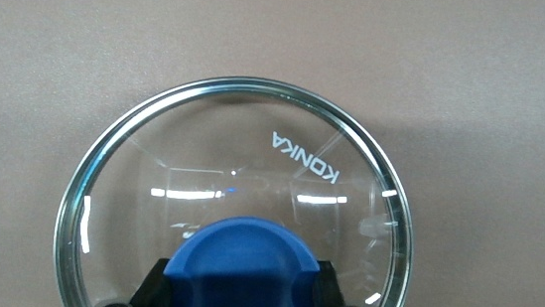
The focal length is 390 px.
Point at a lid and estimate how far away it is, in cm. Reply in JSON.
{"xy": [217, 149], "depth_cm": 20.9}
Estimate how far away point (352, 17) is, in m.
0.22
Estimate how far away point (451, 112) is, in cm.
23.1
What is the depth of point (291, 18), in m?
0.22
